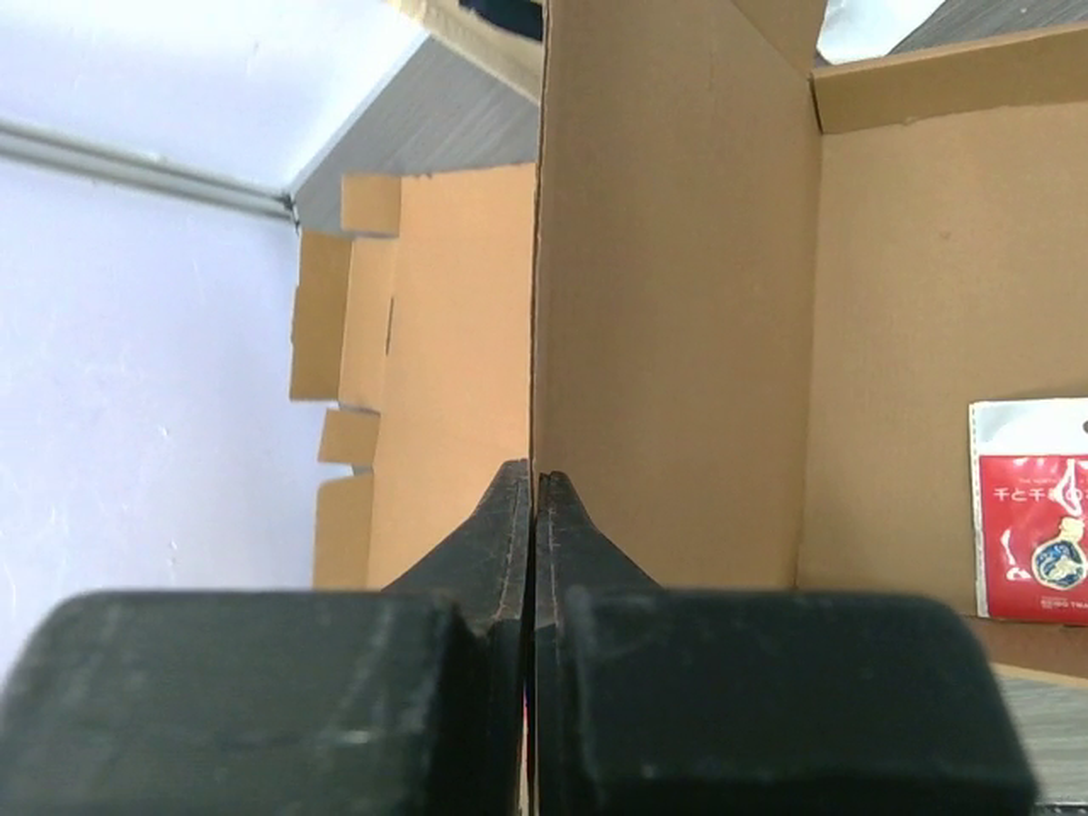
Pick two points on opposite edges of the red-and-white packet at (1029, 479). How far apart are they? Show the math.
Real size ≈ 10.6 cm
Opposite edges: (1029, 400), (1029, 621)
Size in the image = 621 − 400 = 221 px
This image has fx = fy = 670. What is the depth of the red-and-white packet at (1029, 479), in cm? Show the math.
Depth = focal length × real size / size in the image = 670 × 10.6 / 221 = 32.1 cm
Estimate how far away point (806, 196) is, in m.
0.35
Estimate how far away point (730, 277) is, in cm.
26.5
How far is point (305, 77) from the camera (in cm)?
68.9
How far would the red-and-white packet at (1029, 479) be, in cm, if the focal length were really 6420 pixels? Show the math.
Depth = focal length × real size / size in the image = 6420 × 10.6 / 221 = 307.9 cm
